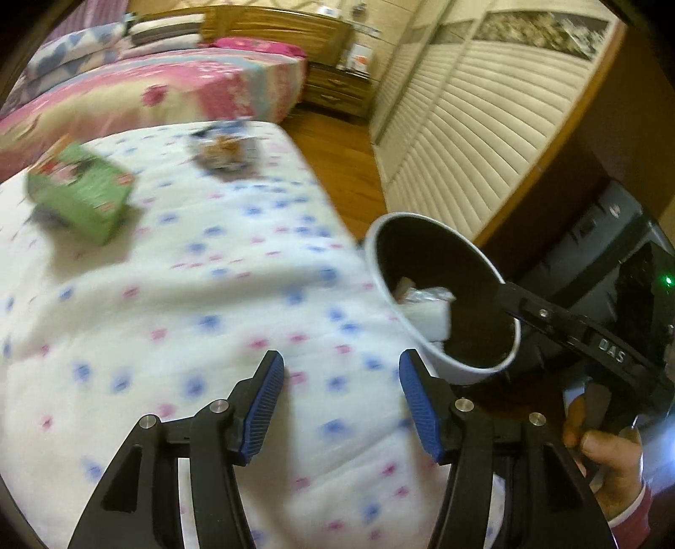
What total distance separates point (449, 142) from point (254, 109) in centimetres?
69.5

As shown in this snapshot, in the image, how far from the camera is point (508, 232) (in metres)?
0.49

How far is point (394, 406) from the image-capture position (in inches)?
5.05

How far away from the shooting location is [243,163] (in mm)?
206

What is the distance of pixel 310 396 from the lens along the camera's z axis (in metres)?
0.12

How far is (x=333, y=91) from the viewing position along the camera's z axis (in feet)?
5.58

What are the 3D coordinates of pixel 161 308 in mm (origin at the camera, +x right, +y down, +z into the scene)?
(-96, 9, 117)

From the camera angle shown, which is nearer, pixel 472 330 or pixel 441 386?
pixel 441 386

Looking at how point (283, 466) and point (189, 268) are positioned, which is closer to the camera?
point (283, 466)

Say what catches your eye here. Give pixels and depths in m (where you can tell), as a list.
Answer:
- green box (80, 192)
- spotted quilt (177, 304): 0.122 m
- crumpled wrapper (224, 144): 0.177 m
- bin (422, 338)

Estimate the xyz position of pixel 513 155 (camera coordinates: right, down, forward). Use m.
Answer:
(0.410, -0.323, 0.475)

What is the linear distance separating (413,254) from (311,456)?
10.36 inches

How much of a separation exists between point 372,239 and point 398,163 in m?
1.21

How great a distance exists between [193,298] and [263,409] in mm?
78

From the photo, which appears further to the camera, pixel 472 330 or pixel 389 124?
pixel 389 124

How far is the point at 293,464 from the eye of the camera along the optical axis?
0.10 m

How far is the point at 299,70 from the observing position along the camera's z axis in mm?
1304

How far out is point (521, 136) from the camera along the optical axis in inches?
17.62
